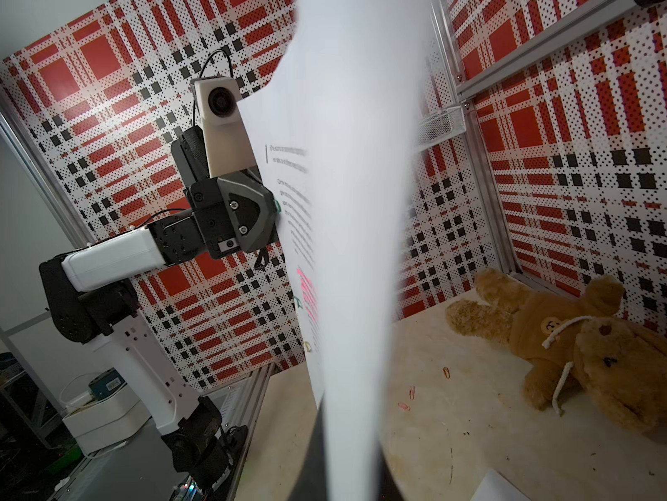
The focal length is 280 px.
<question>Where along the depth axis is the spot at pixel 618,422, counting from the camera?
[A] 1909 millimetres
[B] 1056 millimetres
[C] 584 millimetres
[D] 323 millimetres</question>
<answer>D</answer>
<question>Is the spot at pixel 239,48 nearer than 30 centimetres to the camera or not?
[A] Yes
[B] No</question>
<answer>B</answer>
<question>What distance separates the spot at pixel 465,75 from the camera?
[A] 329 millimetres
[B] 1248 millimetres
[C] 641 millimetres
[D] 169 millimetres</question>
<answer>C</answer>
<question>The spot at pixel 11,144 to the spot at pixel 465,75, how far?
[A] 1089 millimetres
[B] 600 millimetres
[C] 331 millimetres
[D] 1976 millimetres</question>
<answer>A</answer>
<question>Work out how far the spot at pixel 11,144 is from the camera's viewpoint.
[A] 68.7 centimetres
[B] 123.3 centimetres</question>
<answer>A</answer>
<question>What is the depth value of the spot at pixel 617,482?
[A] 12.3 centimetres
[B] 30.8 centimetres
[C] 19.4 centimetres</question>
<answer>B</answer>
